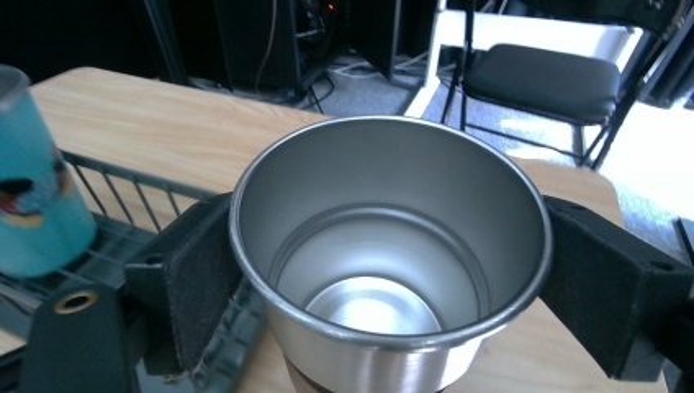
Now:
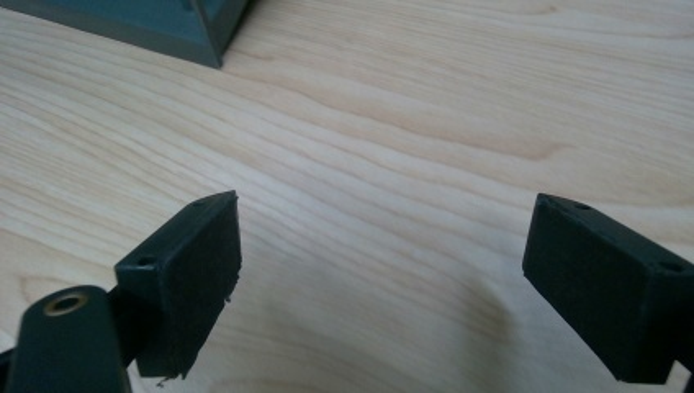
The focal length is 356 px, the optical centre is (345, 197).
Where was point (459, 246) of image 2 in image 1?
out of view
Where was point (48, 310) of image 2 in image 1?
on the gripper
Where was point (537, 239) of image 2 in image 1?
on the gripper
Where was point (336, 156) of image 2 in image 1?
out of view
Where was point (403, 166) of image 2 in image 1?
out of view
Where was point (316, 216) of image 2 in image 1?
out of view
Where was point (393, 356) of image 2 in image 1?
out of view
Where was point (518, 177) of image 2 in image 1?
out of view
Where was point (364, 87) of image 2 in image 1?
out of view
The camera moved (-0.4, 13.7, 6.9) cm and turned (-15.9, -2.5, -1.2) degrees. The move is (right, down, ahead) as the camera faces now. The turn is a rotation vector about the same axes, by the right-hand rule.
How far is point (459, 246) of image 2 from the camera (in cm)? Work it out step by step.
In image 1: out of view, so can't triangulate
Estimated depth ≈ 11.7 cm
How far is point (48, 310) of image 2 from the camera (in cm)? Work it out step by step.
In image 1: it moves with the camera, so can't triangulate
Estimated depth ≈ 5.5 cm
